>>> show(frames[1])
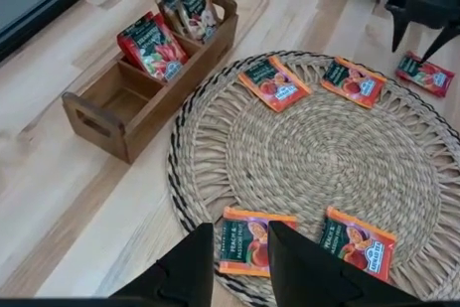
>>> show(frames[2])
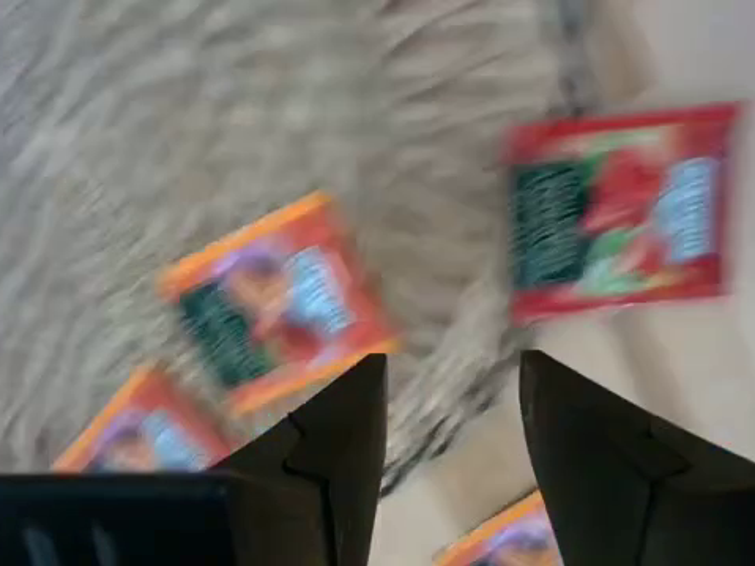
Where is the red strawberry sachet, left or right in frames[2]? right
